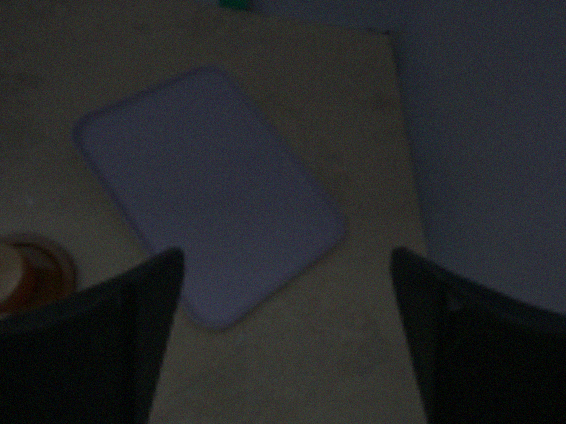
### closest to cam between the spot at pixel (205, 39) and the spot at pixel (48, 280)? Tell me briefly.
Going with the spot at pixel (48, 280).

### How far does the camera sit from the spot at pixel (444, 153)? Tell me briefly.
478 millimetres.

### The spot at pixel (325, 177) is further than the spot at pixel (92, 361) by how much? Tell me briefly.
The spot at pixel (325, 177) sits 395 millimetres further back.

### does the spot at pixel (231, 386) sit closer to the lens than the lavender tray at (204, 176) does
yes

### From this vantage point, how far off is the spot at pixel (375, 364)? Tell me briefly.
Looks like 402 millimetres.

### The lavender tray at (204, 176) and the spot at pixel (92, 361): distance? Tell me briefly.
My estimate is 369 millimetres.

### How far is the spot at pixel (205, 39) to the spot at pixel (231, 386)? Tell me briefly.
My estimate is 474 millimetres.

